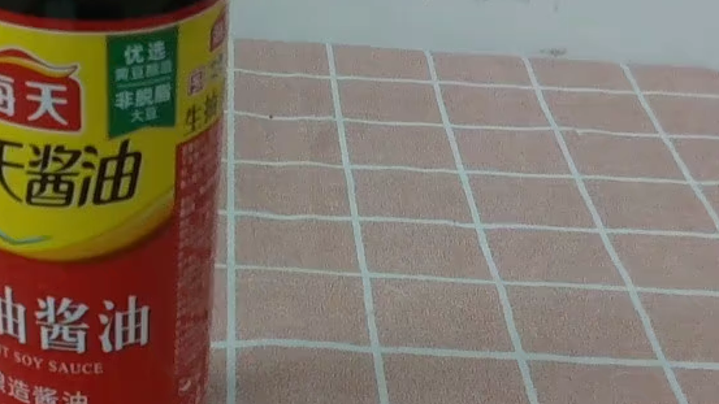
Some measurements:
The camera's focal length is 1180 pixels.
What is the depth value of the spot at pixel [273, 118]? Looks like 49.8 centimeters.
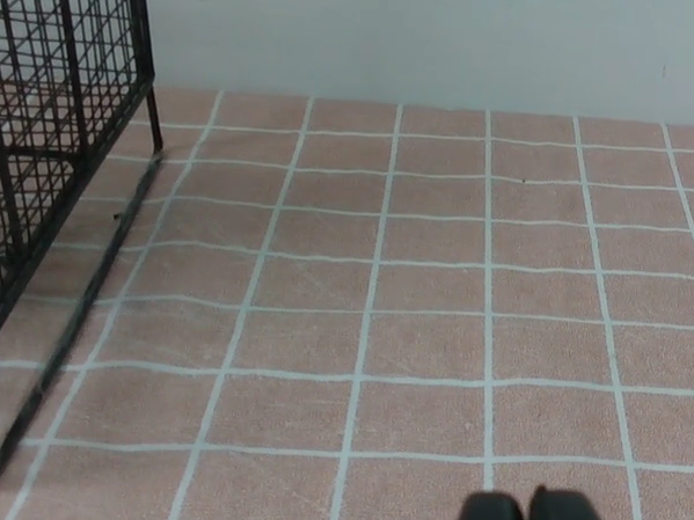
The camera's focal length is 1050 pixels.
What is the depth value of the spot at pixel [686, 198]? Looks like 48.5 centimeters.
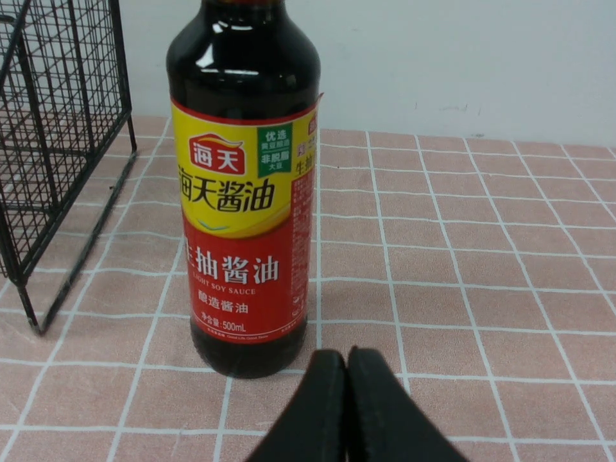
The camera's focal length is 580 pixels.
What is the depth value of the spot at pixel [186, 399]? Looks like 29.0 centimeters.
